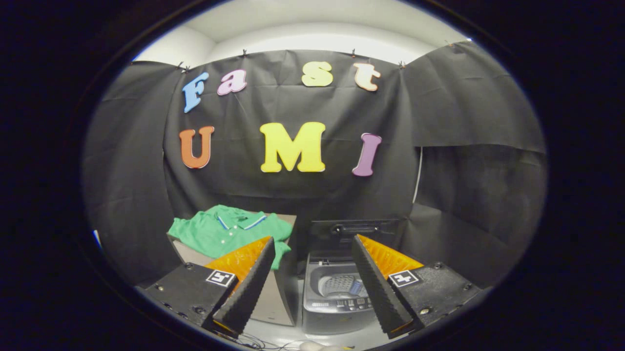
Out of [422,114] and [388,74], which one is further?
[388,74]

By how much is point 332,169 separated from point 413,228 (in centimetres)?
69.3

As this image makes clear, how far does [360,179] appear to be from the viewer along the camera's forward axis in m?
0.937

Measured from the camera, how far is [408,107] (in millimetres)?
769

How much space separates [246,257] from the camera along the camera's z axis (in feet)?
0.321

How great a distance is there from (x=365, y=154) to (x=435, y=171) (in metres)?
0.449

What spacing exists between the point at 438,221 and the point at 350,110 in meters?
0.901

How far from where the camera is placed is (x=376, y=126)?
0.856 m

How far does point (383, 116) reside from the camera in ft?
2.753

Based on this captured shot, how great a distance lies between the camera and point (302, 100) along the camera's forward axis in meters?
0.795

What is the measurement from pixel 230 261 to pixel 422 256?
106.5 cm

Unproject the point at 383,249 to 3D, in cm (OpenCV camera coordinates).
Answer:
(5.4, 6.8, 10.9)

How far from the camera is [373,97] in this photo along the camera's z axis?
0.818 m

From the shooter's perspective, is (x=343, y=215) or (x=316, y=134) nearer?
(x=316, y=134)

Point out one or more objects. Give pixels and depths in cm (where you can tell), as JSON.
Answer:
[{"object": "lid", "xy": [354, 231], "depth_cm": 55.7}, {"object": "washing machine", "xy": [334, 297]}, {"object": "box", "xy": [276, 302]}, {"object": "green shirt", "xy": [229, 234], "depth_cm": 37.9}]

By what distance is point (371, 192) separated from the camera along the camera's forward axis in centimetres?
96.3

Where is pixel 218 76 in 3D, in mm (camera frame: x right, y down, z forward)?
(-696, -826, 694)

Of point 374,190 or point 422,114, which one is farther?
point 374,190
